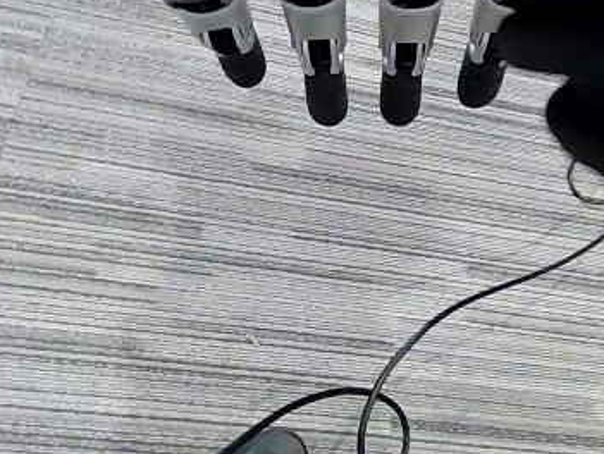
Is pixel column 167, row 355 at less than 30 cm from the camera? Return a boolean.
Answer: false
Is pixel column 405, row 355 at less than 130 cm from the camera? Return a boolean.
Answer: true
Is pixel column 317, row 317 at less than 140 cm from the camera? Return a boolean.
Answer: true
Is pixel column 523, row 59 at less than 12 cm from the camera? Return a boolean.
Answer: true
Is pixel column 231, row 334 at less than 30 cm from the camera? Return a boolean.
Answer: false
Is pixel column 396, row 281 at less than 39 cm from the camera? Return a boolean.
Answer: false
